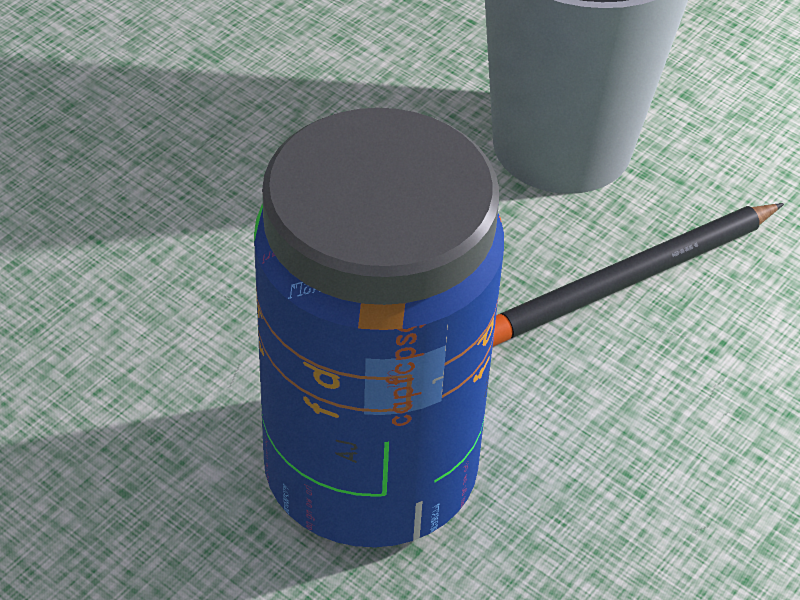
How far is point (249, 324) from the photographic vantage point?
60.1 cm

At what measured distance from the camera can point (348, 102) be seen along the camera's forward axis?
0.679 meters

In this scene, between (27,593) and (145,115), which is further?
(145,115)

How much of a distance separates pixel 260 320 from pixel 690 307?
18.9 cm

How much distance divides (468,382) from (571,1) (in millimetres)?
149

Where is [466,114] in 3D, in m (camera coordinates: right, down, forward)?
(0.026, -0.073, 0.676)

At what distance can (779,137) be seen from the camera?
0.674 metres

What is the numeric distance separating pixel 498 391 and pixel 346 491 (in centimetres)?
9.1

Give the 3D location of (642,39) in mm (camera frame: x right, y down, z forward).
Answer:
(83, -89, 586)

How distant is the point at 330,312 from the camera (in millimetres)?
457

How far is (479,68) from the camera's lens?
69.5 cm

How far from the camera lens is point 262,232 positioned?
47.5cm

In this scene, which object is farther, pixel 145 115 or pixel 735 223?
pixel 145 115

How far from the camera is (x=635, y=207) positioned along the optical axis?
646 millimetres

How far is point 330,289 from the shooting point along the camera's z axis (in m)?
0.452

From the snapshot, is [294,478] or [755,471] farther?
[755,471]

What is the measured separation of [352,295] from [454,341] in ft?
0.119
